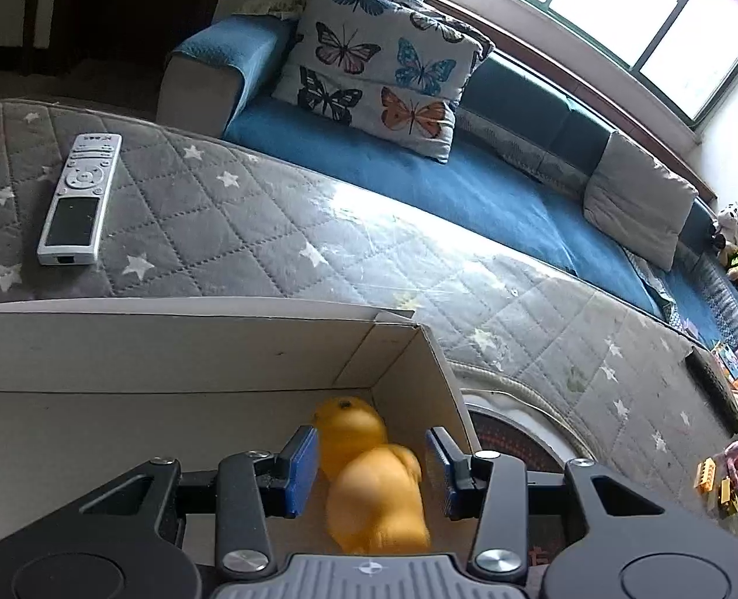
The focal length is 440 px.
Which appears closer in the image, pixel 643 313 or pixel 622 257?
pixel 643 313

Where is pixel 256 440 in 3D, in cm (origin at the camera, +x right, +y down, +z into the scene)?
(-6.2, 7.6, 22.3)

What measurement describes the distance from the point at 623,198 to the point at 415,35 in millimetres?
1150

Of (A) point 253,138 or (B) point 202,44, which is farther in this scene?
(A) point 253,138

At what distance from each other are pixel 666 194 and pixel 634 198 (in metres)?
0.185

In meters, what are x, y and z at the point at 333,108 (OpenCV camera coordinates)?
(-0.109, -0.598, 1.267)

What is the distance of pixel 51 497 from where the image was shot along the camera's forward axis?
0.504ft

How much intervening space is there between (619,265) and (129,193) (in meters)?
1.695

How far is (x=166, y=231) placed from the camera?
30.5cm

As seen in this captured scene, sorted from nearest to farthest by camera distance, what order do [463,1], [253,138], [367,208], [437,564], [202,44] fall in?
[437,564] → [367,208] → [202,44] → [253,138] → [463,1]

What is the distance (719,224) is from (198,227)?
2624 millimetres

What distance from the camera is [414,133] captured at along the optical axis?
1.328 meters

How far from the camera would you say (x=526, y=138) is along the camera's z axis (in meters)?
1.639

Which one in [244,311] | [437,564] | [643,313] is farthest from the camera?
[643,313]

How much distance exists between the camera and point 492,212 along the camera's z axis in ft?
4.206

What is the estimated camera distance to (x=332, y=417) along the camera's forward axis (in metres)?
0.201

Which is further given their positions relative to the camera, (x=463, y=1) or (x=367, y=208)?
(x=463, y=1)

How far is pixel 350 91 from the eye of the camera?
126.8 centimetres

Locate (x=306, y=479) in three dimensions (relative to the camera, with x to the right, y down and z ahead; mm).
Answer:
(-17, 49, 111)

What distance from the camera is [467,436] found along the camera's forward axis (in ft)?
0.647

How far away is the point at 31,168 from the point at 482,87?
160.4 cm

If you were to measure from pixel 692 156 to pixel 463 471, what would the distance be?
3.207 m

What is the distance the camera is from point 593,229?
1647mm
